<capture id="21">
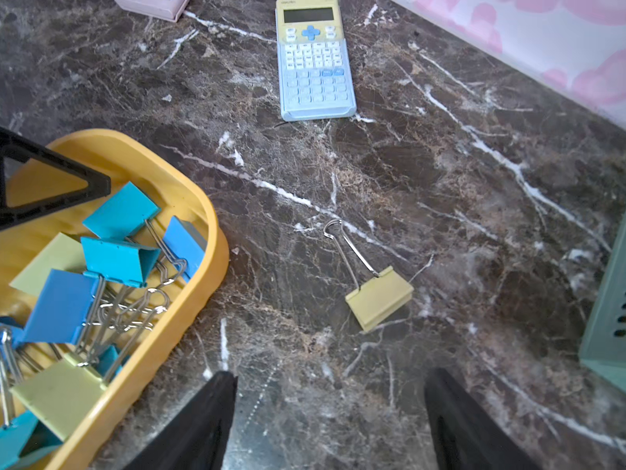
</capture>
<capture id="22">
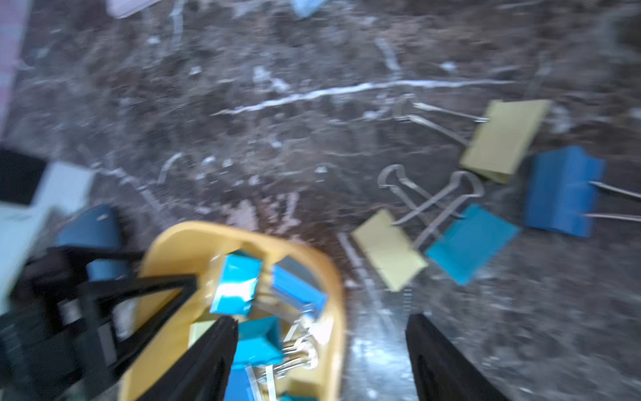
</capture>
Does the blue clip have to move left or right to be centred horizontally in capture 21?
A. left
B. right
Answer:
B
